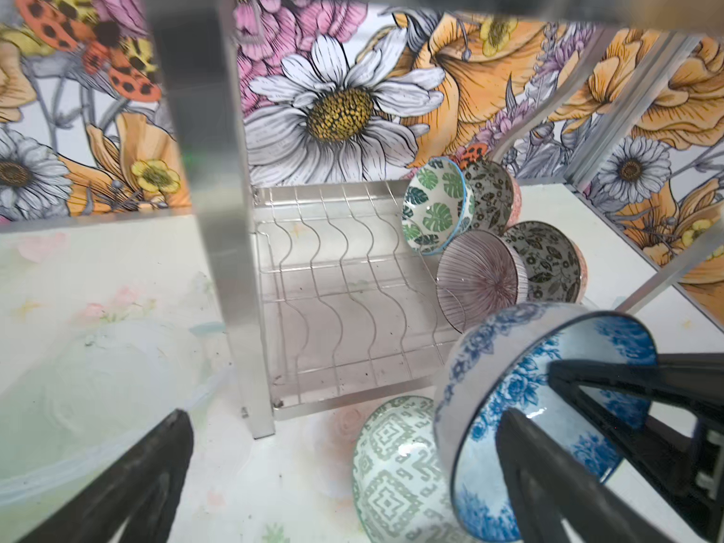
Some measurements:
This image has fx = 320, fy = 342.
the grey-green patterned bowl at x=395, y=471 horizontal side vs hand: Right.
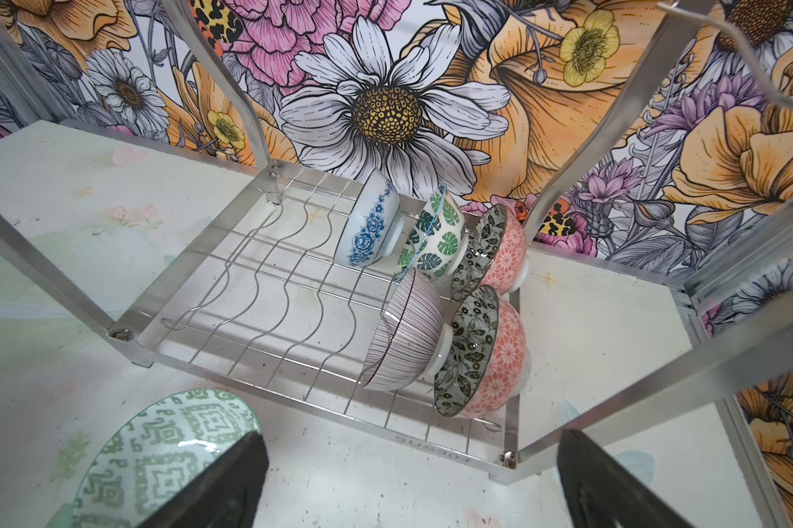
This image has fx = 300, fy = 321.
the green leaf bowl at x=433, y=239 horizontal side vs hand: Right.
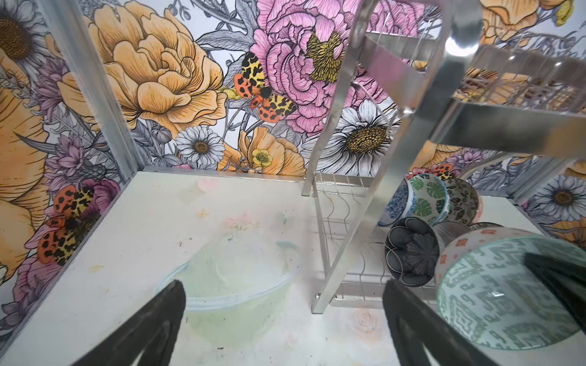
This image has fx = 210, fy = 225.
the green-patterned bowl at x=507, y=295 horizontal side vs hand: Right.
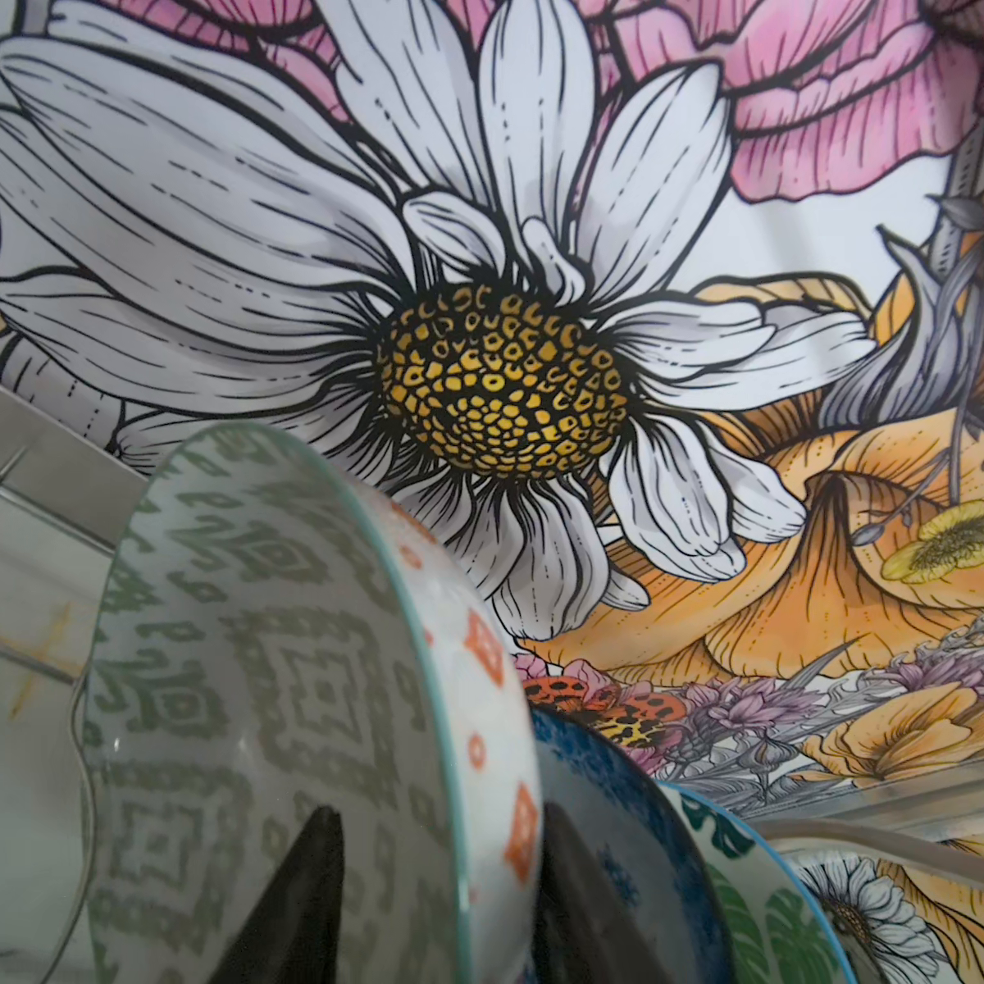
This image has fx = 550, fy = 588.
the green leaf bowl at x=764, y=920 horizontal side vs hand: Right.
